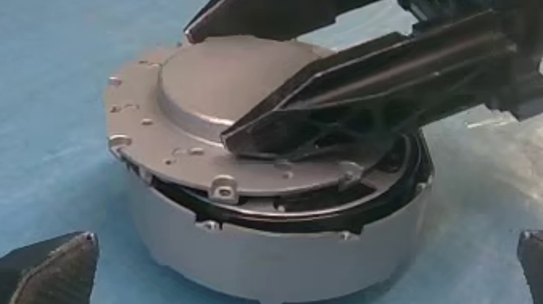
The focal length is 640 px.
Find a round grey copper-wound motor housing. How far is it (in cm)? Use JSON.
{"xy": [269, 232], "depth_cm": 15.9}
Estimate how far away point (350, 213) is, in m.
0.163
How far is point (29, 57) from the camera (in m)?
0.302
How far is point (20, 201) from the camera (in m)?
0.215
